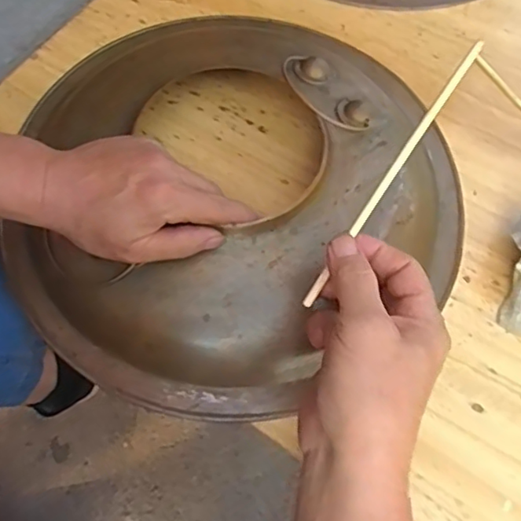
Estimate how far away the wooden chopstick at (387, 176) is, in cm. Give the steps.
Endpoints: (481, 41), (304, 306)
Actual size ≈ 18.6 cm
Size in pixels = sqrt((481 - 304)^2 + (306 - 41)^2) = 319 px
Focal length ≈ 570 px
Depth = focal length * actual size / size in pixels = 570 * 18.6 / 319 = 33.2 cm
